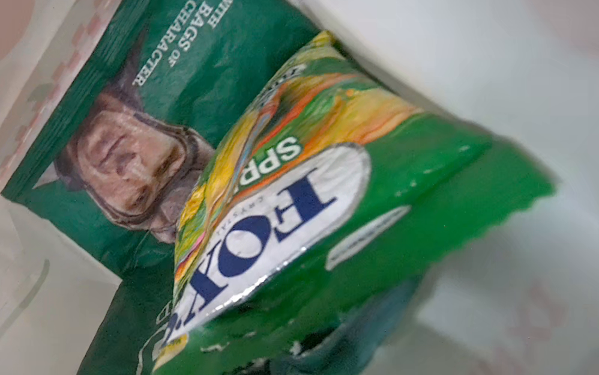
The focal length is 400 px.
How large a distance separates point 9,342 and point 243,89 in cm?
16.8

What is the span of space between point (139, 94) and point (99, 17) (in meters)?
0.039

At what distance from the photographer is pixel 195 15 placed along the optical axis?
0.188 m

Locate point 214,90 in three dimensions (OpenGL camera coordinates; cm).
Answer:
(-4.4, 4.5, -20.3)

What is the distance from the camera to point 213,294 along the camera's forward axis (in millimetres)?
118

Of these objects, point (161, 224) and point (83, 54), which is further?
point (161, 224)

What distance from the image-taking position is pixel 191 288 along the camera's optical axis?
128 mm

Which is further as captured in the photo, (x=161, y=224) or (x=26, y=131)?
(x=161, y=224)

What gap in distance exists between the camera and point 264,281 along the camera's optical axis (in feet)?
0.369

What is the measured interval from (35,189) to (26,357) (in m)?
0.091

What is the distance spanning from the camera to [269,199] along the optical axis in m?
0.129

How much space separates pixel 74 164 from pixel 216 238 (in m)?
0.127

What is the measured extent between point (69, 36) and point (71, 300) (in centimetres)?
13.8

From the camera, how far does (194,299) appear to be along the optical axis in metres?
0.124

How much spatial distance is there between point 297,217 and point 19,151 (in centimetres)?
17.8

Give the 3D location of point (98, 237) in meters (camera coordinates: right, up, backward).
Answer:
(-0.124, -0.029, -0.228)

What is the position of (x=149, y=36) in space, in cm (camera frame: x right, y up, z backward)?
(-7.3, 6.9, -19.0)

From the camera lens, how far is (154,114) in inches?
7.99

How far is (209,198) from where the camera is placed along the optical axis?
0.549 feet

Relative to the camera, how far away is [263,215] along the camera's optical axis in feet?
0.411
